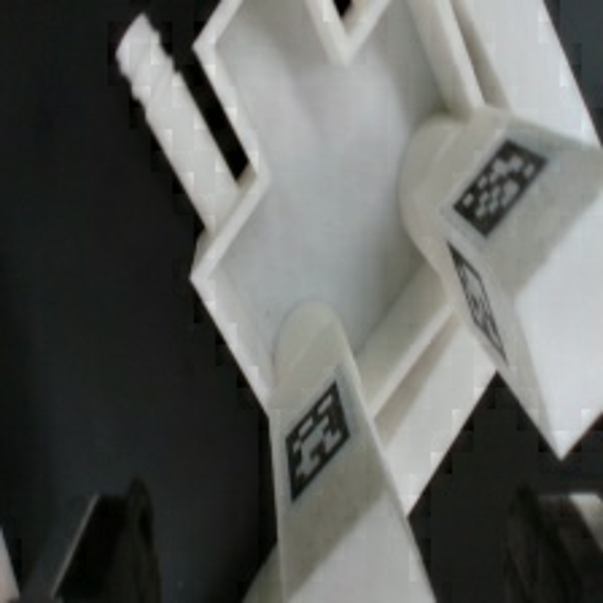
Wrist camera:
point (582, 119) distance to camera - 0.157 m
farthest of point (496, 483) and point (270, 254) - point (496, 483)
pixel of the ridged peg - (168, 103)
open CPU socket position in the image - not in frame
